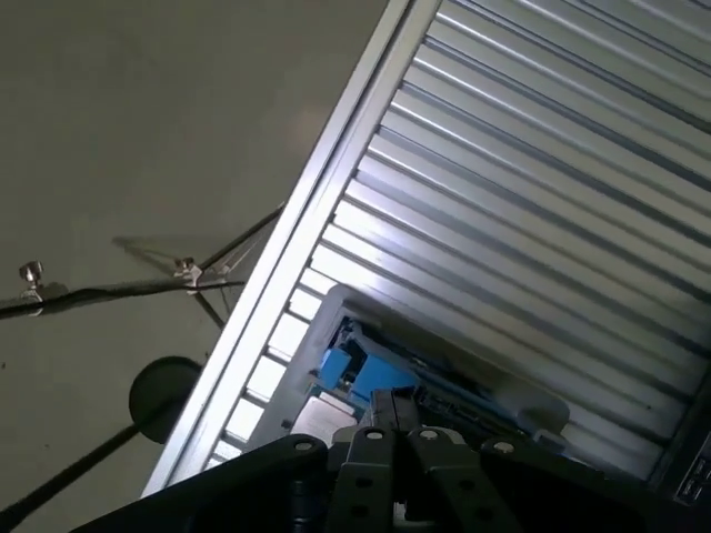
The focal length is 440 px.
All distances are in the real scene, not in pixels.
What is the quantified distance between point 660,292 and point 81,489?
1.478m

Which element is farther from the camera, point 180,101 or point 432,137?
point 180,101

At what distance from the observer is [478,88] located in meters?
0.344

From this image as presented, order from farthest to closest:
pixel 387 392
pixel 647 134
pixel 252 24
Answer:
pixel 252 24 > pixel 647 134 > pixel 387 392

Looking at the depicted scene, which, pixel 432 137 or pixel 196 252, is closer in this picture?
pixel 432 137

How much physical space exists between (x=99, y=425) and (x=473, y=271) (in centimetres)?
125.9

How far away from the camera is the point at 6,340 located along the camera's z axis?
3.886 ft

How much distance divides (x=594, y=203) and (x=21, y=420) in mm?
1493

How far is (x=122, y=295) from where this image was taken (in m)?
0.587

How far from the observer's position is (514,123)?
344mm

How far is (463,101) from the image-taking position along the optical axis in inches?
13.57

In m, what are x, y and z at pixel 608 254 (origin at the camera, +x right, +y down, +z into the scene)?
(0.200, -0.011, 0.345)

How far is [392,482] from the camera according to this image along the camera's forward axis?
8.6 centimetres

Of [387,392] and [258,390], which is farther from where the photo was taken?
[258,390]

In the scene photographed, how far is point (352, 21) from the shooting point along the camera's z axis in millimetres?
1156

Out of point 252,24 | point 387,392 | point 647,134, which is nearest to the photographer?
point 387,392

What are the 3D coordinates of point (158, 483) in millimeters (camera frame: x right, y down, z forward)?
(-163, 175, 352)

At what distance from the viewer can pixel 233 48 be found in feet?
3.809

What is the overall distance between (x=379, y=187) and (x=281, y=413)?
19.6cm

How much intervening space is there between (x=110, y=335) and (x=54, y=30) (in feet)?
2.753

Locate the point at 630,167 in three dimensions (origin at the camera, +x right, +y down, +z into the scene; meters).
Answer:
(0.217, -0.081, 0.343)

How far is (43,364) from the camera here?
3.906 feet

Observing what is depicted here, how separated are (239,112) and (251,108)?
0.035m
